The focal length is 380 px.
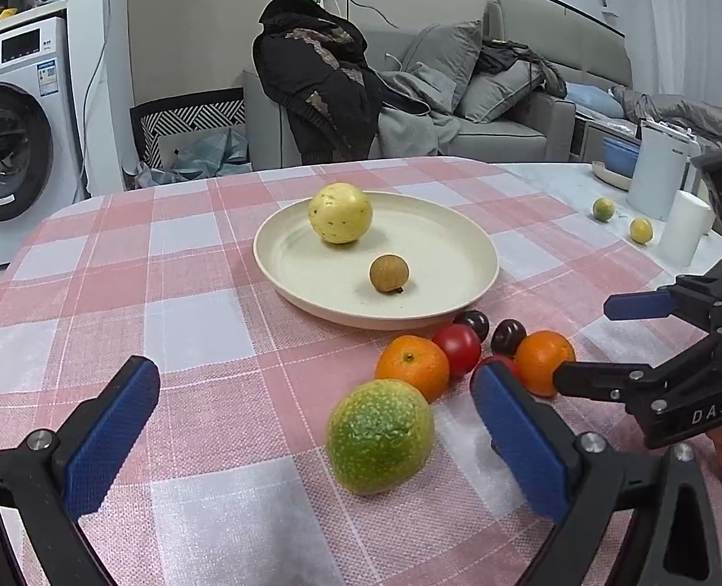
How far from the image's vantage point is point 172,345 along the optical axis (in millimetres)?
229

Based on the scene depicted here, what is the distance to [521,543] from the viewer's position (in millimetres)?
139

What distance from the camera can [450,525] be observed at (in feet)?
0.491

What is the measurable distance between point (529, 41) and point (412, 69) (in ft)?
4.055

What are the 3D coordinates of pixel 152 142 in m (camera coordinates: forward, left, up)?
(1.429, 0.942, 0.677)

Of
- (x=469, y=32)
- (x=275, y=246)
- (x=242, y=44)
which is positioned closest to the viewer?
(x=275, y=246)

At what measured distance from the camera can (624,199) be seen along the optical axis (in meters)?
0.797

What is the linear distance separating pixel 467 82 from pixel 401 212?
1331mm

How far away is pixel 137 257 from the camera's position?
1.015 feet

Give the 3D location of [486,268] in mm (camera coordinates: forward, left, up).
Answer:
(292, -102, 18)

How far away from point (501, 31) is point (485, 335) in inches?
89.53

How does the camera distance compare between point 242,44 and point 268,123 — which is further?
point 242,44

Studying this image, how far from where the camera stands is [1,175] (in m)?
0.828

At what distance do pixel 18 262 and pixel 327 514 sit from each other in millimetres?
393

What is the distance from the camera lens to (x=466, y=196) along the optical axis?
46.0 cm

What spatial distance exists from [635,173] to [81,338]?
1.122m

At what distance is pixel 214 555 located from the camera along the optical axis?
0.418 ft

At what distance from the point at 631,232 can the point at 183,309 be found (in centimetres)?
75.2

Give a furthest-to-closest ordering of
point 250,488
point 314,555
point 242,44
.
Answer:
point 242,44
point 250,488
point 314,555

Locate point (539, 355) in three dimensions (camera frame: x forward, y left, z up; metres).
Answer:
(0.203, -0.105, -0.039)

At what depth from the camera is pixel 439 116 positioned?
1192 millimetres

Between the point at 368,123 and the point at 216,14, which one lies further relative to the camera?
the point at 216,14

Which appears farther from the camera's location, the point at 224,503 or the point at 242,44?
the point at 242,44
